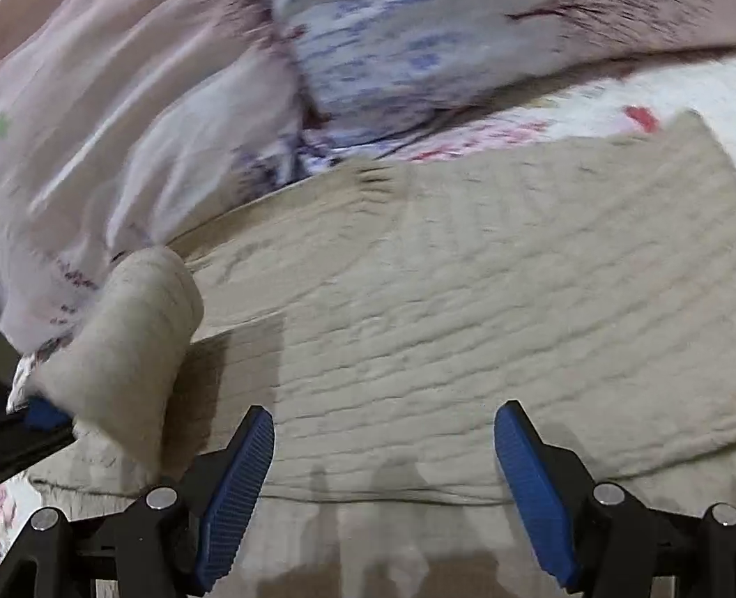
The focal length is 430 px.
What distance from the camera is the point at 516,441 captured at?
98 millimetres

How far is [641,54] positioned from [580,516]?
12.04 inches

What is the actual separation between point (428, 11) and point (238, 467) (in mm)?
257

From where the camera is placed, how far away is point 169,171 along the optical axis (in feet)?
0.909

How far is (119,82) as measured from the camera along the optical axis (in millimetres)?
240

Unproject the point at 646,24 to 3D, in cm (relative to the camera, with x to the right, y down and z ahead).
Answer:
(18.0, -18.2, 19.5)

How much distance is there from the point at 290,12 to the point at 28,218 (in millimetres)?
270

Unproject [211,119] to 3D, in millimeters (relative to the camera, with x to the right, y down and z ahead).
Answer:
(-109, -124, 266)

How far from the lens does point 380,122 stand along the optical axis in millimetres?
283

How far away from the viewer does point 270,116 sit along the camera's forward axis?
28.0 centimetres

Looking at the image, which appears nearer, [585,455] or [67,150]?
[585,455]

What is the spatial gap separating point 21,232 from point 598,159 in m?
0.436

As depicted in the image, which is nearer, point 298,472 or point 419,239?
point 298,472

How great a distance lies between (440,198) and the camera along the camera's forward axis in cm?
22.9

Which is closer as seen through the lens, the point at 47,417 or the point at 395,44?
the point at 47,417

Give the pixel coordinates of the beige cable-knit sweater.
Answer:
[488, 295]

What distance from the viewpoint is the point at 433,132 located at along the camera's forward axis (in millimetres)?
281

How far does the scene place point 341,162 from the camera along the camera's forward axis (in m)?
0.291
